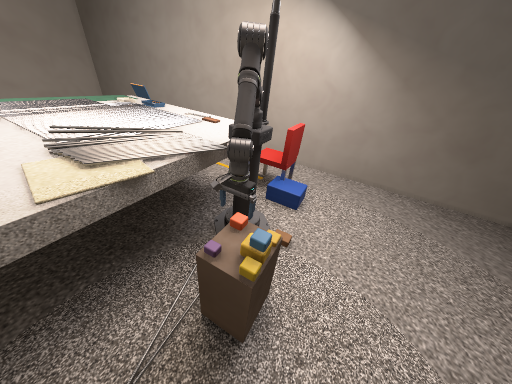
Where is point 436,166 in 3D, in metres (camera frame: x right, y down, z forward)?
(2.062, -0.291, 2.161)

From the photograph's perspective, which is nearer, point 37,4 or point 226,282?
point 226,282

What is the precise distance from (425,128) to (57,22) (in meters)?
6.390

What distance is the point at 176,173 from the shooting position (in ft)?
3.200

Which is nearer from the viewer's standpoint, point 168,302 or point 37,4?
point 168,302

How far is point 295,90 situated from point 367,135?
1092 mm

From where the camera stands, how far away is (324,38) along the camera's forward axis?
84.66 inches

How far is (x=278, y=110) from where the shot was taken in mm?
2742

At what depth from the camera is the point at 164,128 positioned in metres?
1.338

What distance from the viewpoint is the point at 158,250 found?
1339 millimetres

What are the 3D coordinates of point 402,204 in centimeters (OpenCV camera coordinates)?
(173.9, 14.8, 224.6)

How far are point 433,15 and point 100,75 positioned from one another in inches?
231.60

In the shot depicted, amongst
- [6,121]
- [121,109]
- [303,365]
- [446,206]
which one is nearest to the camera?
[303,365]

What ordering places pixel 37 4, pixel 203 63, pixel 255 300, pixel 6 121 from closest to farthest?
1. pixel 255 300
2. pixel 6 121
3. pixel 203 63
4. pixel 37 4

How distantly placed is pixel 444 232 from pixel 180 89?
4230mm

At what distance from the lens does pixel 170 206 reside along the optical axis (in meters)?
1.759

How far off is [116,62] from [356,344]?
18.574 feet

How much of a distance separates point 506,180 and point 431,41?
62.95 inches

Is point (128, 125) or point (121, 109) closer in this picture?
point (128, 125)

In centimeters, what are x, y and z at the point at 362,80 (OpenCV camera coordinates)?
(120.9, -126.6, 214.8)

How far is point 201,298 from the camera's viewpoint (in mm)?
938

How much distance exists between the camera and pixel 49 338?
2.862ft

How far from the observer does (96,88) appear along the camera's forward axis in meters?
4.463
